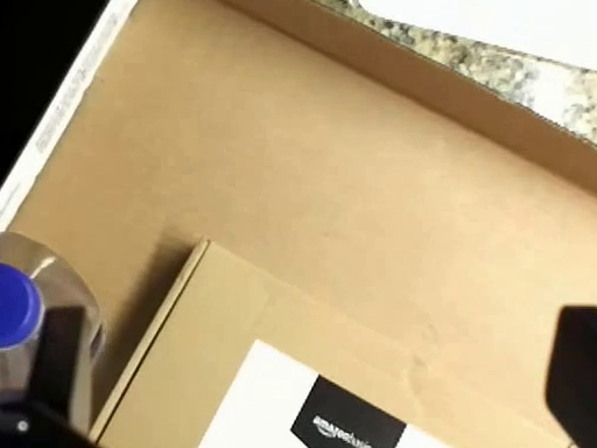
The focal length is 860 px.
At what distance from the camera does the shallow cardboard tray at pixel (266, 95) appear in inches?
About 20.4 inches

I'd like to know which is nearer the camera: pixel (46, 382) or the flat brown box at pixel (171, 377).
Pixel (46, 382)

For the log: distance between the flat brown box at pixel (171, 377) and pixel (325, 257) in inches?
About 4.7 inches

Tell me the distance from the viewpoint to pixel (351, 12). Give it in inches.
About 21.4 inches

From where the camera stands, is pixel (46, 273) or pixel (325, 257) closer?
Pixel (46, 273)

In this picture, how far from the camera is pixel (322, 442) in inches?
About 17.9 inches

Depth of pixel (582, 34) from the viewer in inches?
About 22.5 inches

